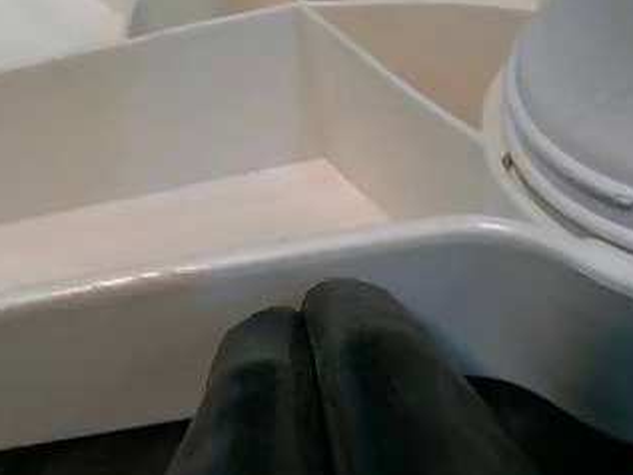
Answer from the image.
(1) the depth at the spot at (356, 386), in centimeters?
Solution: ~7.0 cm
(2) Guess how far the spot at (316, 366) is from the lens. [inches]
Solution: ~3.0 in
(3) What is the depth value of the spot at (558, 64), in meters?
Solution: ~0.083 m
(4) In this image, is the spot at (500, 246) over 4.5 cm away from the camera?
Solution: yes
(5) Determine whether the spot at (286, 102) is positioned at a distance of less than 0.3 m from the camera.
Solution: yes
